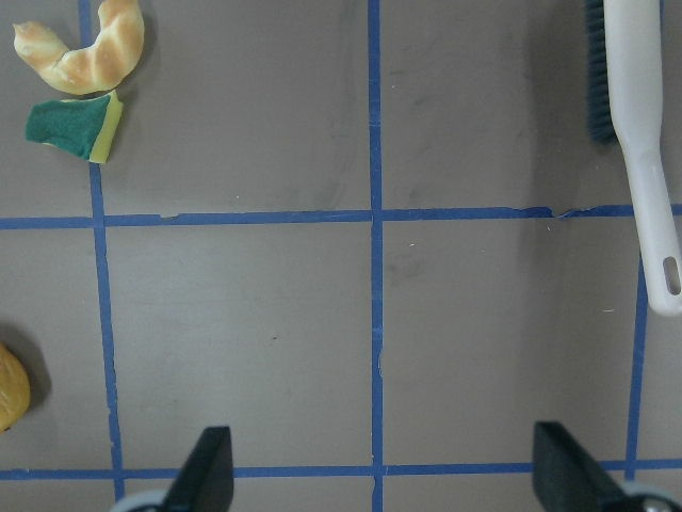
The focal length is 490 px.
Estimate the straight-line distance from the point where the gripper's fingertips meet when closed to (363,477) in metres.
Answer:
0.343

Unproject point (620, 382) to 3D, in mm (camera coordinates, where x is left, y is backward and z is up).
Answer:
(-253, -455, -120)

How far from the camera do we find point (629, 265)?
441 millimetres

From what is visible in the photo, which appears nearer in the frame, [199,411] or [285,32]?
[285,32]

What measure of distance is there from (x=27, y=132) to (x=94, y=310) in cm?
16.1

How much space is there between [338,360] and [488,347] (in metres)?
0.138

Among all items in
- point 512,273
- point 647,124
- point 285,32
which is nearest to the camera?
point 647,124

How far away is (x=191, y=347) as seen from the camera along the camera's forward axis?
17.73 inches

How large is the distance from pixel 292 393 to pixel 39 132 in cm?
31.1

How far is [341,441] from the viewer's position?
0.462 meters

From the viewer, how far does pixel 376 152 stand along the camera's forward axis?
0.427m

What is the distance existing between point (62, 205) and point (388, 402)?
0.343 meters

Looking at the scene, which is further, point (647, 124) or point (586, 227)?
point (586, 227)

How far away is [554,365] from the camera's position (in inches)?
17.82

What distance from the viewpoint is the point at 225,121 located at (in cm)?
42.4

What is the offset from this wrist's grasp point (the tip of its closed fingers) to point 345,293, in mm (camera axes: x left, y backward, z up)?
(12, -284, 23)

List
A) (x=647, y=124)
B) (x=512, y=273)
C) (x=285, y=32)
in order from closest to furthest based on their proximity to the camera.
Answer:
(x=647, y=124)
(x=285, y=32)
(x=512, y=273)

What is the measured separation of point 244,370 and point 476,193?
26.4 centimetres

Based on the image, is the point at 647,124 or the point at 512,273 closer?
the point at 647,124

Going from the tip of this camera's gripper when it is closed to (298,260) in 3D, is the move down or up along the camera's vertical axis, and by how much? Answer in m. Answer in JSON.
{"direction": "up", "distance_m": 0.053}

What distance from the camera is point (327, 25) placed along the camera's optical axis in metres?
0.413

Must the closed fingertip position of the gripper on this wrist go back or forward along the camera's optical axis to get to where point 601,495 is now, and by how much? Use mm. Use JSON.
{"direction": "back", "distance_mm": 50}

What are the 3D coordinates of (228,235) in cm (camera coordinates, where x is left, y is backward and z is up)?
(10.5, -43.7, 1.5)

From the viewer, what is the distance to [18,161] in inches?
16.97

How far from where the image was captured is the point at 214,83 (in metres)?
0.420

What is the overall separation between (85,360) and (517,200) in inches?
16.40

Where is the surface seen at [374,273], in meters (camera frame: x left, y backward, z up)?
(-0.024, -0.441, -0.019)
